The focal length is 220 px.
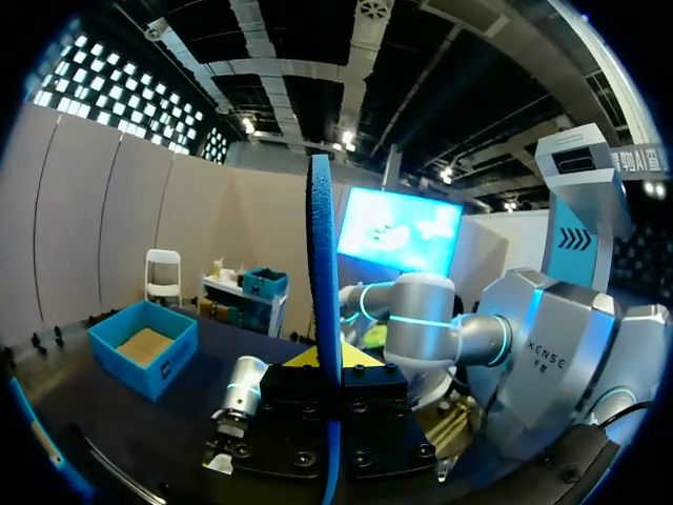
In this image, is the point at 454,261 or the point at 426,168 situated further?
the point at 426,168

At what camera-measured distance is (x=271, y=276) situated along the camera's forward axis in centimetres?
201.6

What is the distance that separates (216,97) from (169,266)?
5257mm

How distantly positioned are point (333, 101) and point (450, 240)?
474.7 centimetres

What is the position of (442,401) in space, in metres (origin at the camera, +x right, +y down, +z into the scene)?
(1.080, 1.445, 1.705)

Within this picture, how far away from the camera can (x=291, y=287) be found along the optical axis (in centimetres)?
248.8

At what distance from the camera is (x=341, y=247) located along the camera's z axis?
2151mm

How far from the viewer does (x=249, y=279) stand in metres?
1.75

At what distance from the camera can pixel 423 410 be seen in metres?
1.60

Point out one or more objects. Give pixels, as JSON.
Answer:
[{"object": "shoebox", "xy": [143, 347]}, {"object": "insole", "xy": [323, 284]}]

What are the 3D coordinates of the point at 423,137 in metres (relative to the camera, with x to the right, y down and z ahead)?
(2.346, -3.194, 4.951)

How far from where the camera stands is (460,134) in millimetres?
4231

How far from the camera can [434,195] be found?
6.63 meters

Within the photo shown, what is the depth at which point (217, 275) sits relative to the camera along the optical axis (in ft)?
6.26

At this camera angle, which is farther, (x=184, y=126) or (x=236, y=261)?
(x=184, y=126)

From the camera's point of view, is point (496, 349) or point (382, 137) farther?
point (382, 137)

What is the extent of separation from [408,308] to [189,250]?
9.064ft

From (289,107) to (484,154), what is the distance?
5340 millimetres
